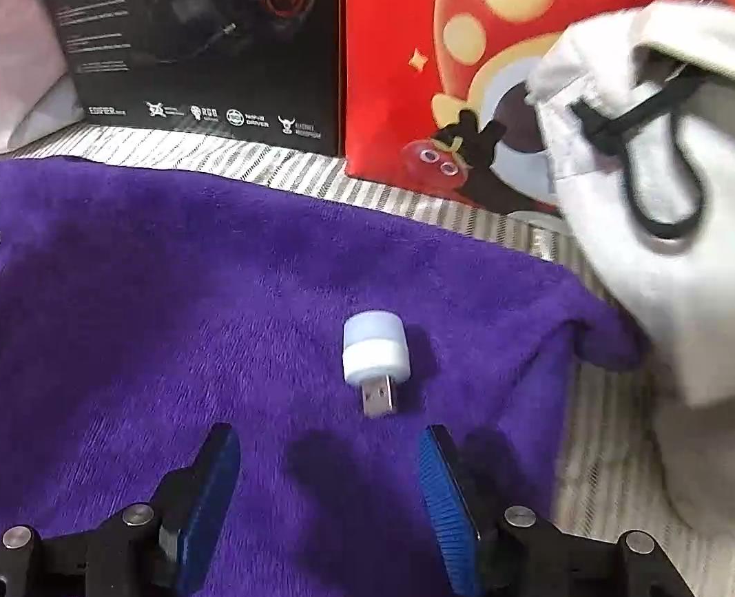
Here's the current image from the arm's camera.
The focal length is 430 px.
Question: Estimate how far from the lens the spot at (54, 425) is. (in cm) Roughly is fine. Digits only.
Answer: 13

Question: How much distance separates the camera from the spot at (402, 25)? (in cm) Roughly is fine. Digits only.
Answer: 15

Question: Depth estimate for the spot at (171, 132), please. (in cm) Roughly is fine. Digits only.
Answer: 25

Question: Estimate the distance between the camera and the spot at (503, 380). (in cm) Roughly is fine. Digits only.
Answer: 15

